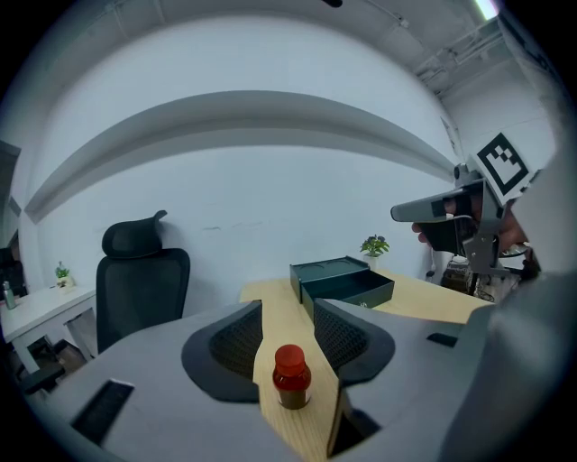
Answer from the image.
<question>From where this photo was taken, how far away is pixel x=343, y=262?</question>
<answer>It's 487 millimetres away.</answer>
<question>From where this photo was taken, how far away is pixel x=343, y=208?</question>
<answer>It's 634 millimetres away.</answer>
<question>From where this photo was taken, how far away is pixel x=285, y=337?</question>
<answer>It's 238 millimetres away.</answer>
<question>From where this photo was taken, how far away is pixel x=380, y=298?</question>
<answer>It's 290 millimetres away.</answer>
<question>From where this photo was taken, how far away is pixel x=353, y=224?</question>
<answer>It's 653 millimetres away.</answer>
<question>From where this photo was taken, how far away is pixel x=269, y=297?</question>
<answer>It's 411 millimetres away.</answer>
